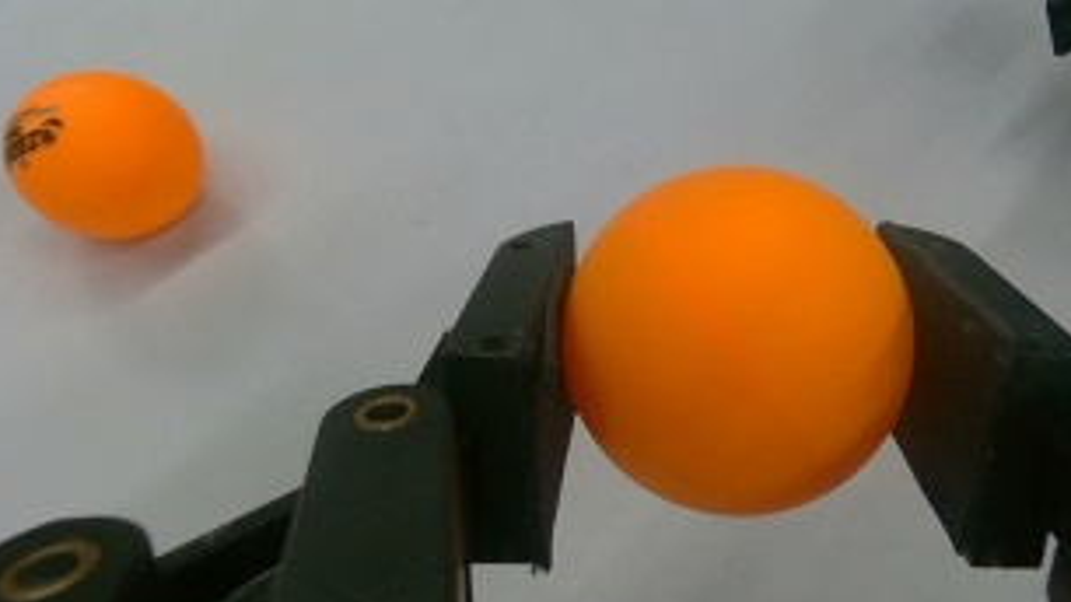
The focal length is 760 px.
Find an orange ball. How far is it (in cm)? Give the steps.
Pixel: (103, 155)
Edges: (103, 75), (103, 236)
Span in pixels = 236 - 75 = 161 px
Real span ≈ 3.7 cm
Distance from the camera = focal length × real span / span in pixels = 760 × 3.7 / 161 = 17.5 cm
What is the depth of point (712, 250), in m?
0.077
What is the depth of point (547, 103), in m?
0.240
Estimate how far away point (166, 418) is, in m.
0.171
